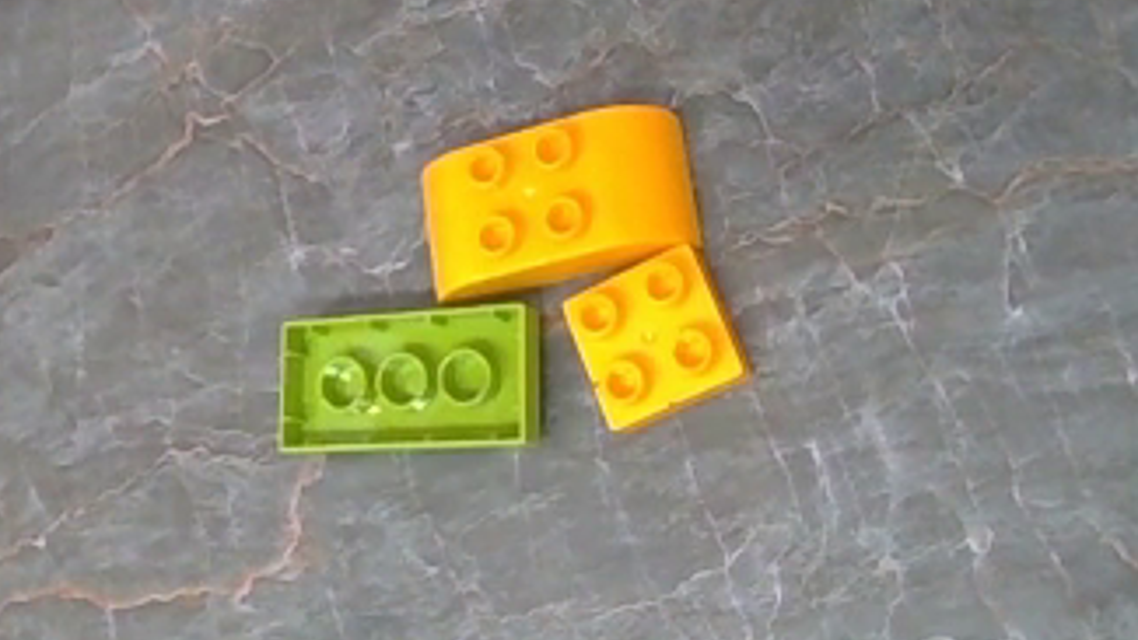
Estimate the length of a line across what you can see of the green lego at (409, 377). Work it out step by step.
Actual size ~ 3.2 cm
Endpoints: (409, 313), (409, 449)
Size in pixels = 449 - 313 = 136 px
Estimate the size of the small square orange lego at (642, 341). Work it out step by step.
Actual size ~ 3.2 cm
Endpoints: (586, 366), (722, 308)
Size in pixels = sqrt((722 - 586)**2 + (366 - 308)**2) = 148 px
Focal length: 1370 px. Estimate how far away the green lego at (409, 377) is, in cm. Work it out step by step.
Distance from the camera = focal length * actual size / size in pixels = 1370 * 3.2 / 136 = 32.2 cm
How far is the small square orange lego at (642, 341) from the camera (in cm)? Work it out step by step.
Distance from the camera = focal length * actual size / size in pixels = 1370 * 3.2 / 148 = 29.6 cm
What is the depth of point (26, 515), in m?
0.379
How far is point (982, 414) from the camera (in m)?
0.272
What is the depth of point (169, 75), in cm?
38.2
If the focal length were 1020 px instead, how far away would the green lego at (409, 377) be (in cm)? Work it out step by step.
Distance from the camera = focal length * actual size / size in pixels = 1020 * 3.2 / 136 = 24.0 cm
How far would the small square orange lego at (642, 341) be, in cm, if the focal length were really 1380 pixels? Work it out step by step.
Distance from the camera = focal length * actual size / size in pixels = 1380 * 3.2 / 148 = 29.8 cm
